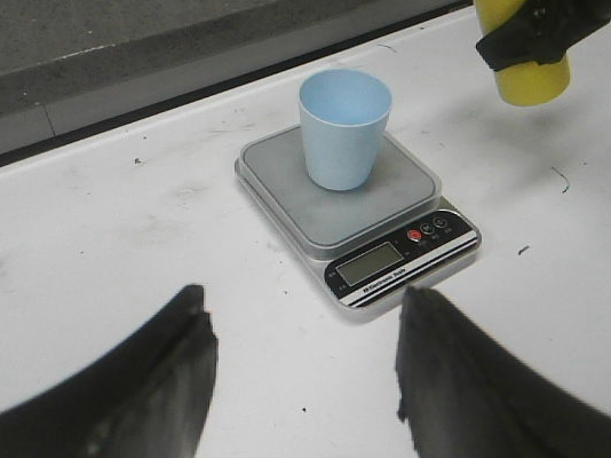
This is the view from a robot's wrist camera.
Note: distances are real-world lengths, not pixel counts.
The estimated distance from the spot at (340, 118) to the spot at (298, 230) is 0.10 m.
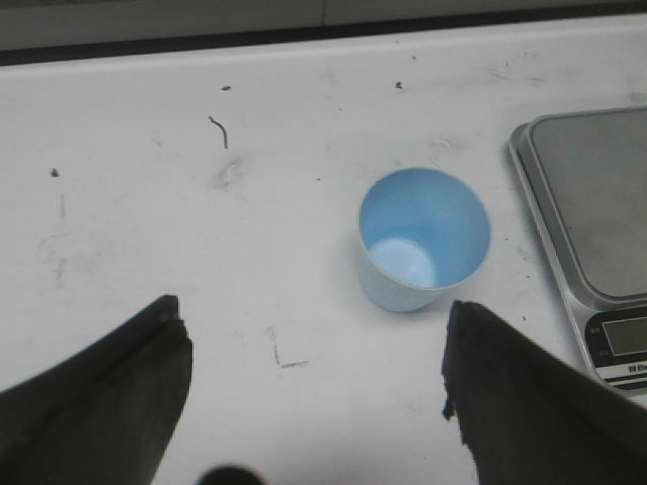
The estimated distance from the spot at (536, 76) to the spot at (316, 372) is 0.32 m.
